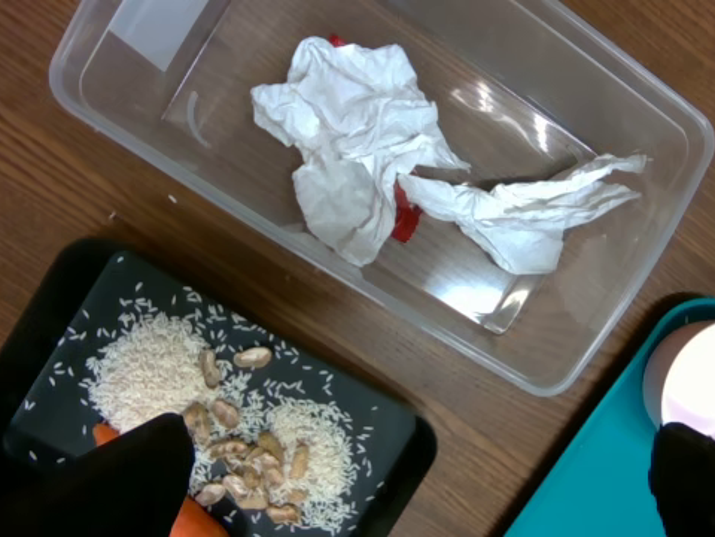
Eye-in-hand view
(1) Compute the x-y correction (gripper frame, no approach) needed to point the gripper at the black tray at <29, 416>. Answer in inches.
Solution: 10.7 inches left; 6.4 inches down
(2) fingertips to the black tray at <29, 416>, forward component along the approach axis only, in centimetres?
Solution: 17.9 centimetres
